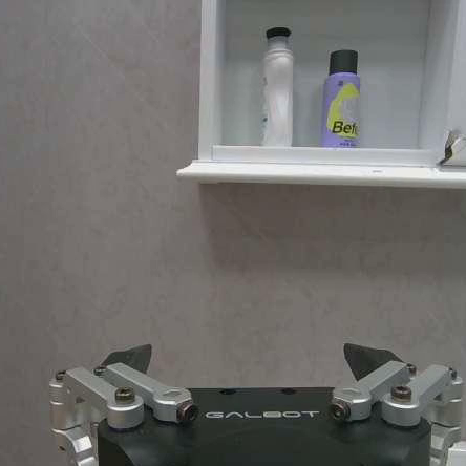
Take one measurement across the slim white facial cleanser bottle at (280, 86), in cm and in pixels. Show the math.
Physical size: about 3.5 cm
Opposite edges: (264, 86), (292, 87)
Size in pixels = sqrt((292 - 264)^2 + (87 - 86)^2) = 28 px
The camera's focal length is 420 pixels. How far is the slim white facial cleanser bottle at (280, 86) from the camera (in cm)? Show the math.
Distance from the camera = focal length * physical size / size in pixels = 420 * 3.5 / 28 = 52.5 cm
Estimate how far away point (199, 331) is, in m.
0.628
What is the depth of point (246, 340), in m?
0.620
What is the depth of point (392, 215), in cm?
56.3
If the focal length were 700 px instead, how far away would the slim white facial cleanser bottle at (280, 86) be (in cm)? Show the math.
Distance from the camera = focal length * physical size / size in pixels = 700 * 3.5 / 28 = 87.5 cm
